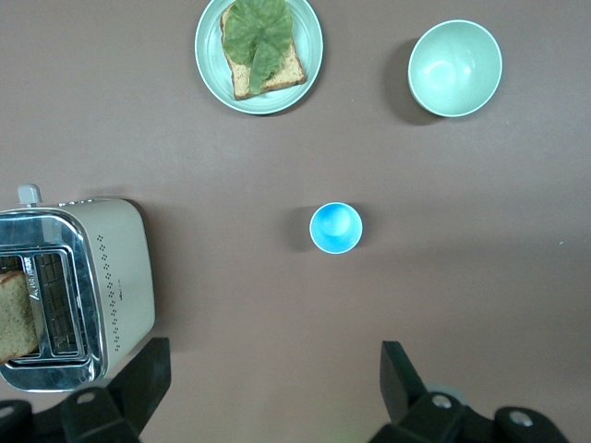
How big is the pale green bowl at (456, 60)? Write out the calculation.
Physical size ~ 13.7 cm
Edge pixels: (455, 19), (455, 116)
Size in the image = 116 - 19 = 97 px
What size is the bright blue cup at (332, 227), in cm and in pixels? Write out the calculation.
Physical size ~ 8.2 cm
Edge pixels: (309, 227), (362, 227)
Size in the image = 362 - 309 = 53 px
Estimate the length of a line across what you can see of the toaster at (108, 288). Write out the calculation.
Physical size ~ 17.8 cm
Edge pixels: (29, 288), (152, 288)
Size in the image = 152 - 29 = 123 px
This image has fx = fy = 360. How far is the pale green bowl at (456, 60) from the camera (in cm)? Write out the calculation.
Distance = focal length * physical size / size in the image = 360 * 13.7 / 97 = 50.8 cm
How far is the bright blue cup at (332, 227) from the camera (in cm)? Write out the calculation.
Distance = focal length * physical size / size in the image = 360 * 8.2 / 53 = 55.7 cm
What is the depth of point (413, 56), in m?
0.53
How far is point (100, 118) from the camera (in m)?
0.59
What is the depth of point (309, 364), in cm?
65.3
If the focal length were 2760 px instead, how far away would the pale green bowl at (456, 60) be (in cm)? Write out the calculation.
Distance = focal length * physical size / size in the image = 2760 * 13.7 / 97 = 389.8 cm
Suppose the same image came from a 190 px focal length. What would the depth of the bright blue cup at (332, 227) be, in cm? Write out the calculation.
Distance = focal length * physical size / size in the image = 190 * 8.2 / 53 = 29.4 cm
